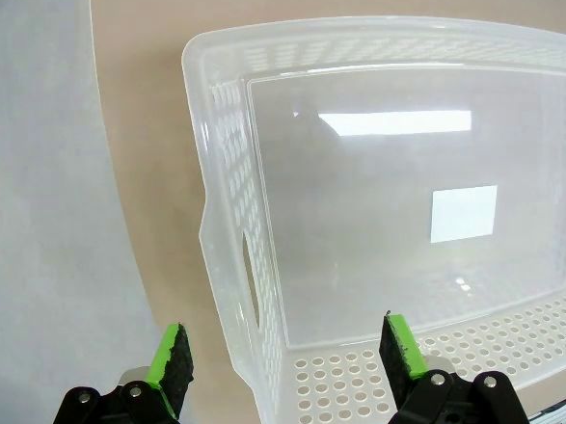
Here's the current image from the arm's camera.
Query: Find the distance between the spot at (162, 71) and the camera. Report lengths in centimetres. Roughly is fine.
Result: 18 centimetres.
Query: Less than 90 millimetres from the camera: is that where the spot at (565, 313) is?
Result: No.
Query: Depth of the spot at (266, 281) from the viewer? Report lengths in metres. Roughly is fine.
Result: 0.21 metres.
